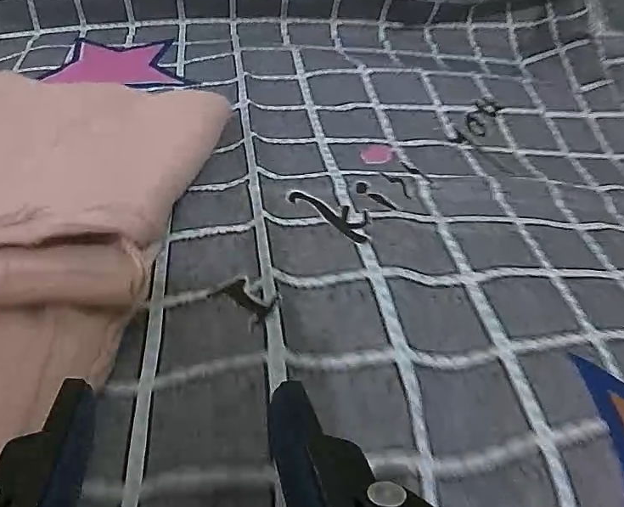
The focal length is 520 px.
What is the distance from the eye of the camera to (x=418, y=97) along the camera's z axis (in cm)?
33.4

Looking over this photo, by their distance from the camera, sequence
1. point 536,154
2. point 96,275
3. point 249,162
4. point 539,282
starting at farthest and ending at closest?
point 536,154
point 249,162
point 539,282
point 96,275

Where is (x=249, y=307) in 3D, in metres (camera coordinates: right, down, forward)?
(-0.021, 0.018, 0.177)

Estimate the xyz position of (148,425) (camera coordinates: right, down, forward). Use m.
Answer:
(-0.046, 0.050, 0.140)

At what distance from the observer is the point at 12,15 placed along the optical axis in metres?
0.361

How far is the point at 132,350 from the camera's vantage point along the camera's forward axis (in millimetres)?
164

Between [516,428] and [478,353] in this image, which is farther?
[478,353]

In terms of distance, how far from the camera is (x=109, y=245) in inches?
6.94

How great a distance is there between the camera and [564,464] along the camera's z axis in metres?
0.137

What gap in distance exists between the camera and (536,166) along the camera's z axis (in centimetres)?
29.6

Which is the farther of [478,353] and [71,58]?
[71,58]

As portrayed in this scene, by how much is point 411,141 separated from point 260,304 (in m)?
0.164

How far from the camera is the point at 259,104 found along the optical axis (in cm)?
31.0

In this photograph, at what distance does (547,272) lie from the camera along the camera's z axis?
21.2 centimetres

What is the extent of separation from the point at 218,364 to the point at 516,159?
229 millimetres

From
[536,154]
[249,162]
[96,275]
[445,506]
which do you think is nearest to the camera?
[445,506]

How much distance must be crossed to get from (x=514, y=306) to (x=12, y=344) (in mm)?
181

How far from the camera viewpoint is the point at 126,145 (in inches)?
8.83

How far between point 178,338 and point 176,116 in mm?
124

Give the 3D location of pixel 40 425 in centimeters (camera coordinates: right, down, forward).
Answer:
(-7.5, 5.0, 12.9)

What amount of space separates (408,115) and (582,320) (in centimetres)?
17.7

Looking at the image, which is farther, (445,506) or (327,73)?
(327,73)

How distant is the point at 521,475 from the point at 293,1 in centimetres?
37.3
